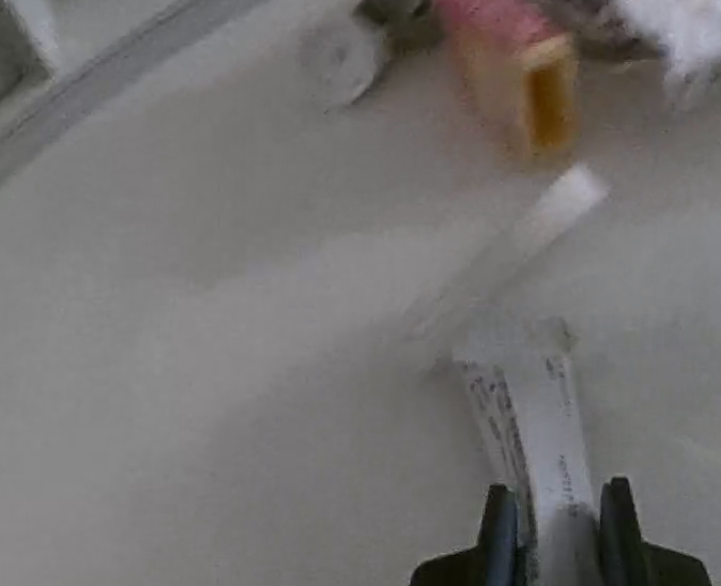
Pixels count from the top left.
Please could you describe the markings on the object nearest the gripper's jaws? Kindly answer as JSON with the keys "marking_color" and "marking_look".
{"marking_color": "dark", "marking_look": "blurry print resembling lines of small text"}
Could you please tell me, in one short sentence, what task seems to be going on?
The gripper seems to be picking up or moving an object from a pale surface with several items on it.
Given the spot at pixel [312, 461] and the spot at pixel [530, 417], return the one closer to the camera.
Going with the spot at pixel [530, 417].
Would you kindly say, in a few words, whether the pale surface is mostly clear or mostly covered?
Mostly clear
